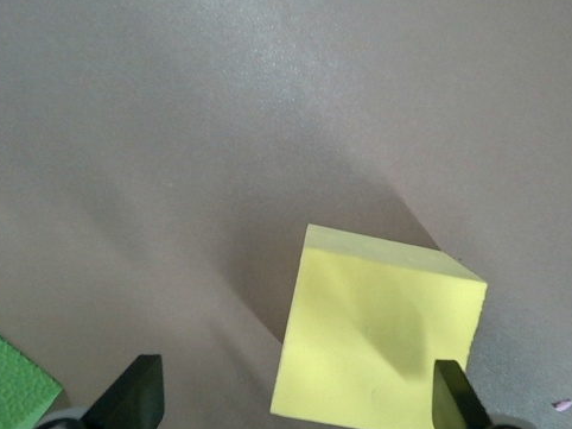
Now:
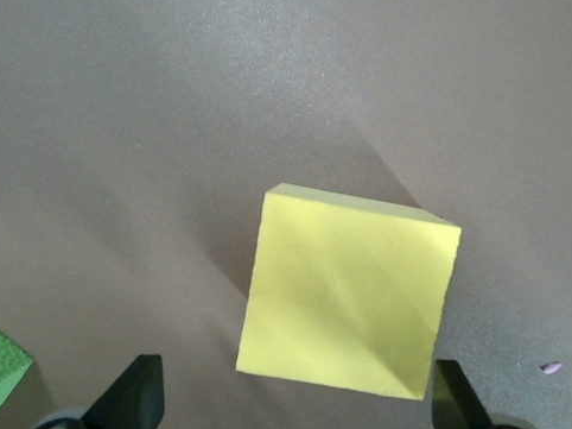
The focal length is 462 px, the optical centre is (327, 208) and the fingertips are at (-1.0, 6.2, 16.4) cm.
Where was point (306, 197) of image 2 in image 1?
[341, 248]
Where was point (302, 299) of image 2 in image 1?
[335, 346]
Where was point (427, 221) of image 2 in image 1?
[457, 277]
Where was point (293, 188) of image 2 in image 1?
[324, 232]
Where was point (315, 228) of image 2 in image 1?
[349, 279]
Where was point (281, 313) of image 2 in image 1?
[315, 359]
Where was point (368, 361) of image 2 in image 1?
[397, 407]
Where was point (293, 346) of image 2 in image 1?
[325, 391]
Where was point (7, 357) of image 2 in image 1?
[39, 386]
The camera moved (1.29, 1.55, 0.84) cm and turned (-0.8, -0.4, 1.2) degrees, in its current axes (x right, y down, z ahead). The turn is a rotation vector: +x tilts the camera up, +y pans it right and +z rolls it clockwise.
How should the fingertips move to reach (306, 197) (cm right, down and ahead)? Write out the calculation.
Match in image 1: (341, 248)
Lens distortion: small
With the camera's turn undone = (341, 248) rotated by (0.8, 0.4, -1.2) degrees = (345, 241)
Parallax in y = 241 - 197 = 44 px
Pixels from centre = 241 - 208 = 33 px
Depth = (focal length * move down - pixels from centre * move ahead) / parallax = (462 * 1.55 - 33 * 0.84) / 44 = (716.1 - 27.72) / 44 = 688.38 / 44 = 15.6 cm
Right of the camera = (x - centre x) * depth / focal length = (306 - 327) * 15.6 / 462 = -0.7 cm
Down from the camera = (y - centre y) * depth / focal length = (197 - 208) * 15.6 / 462 = -0.4 cm
Offset = (right, down, depth) - fingertips = (-0.7, -0.4, 15.6) - (-1.0, 6.2, 16.4) = (0.3, -6.6, -0.8) cm
Between the fingers? no
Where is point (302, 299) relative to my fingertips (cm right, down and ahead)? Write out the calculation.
Match in image 1: (335, 346)
Lens distortion: small
With the camera's turn undone = (335, 346) rotated by (0.8, 0.4, -1.2) degrees = (341, 339)
Parallax in y = 339 - 299 = 40 px
Pixels from centre = 339 - 208 = 131 px
Depth = (focal length * move down - pixels from centre * move ahead) / parallax = (462 * 1.55 - 131 * 0.84) / 40 = (716.1 - 110.04) / 40 = 606.06 / 40 = 15.2 cm
Right of the camera = (x - centre x) * depth / focal length = (302 - 327) * 15.2 / 462 = -0.8 cm
Down from the camera = (y - centre y) * depth / focal length = (299 - 208) * 15.2 / 462 = 3.0 cm
Offset = (right, down, depth) - fingertips = (-0.8, 3.0, 15.2) - (-1.0, 6.2, 16.4) = (0.2, -3.2, -1.2) cm
Between the fingers? no
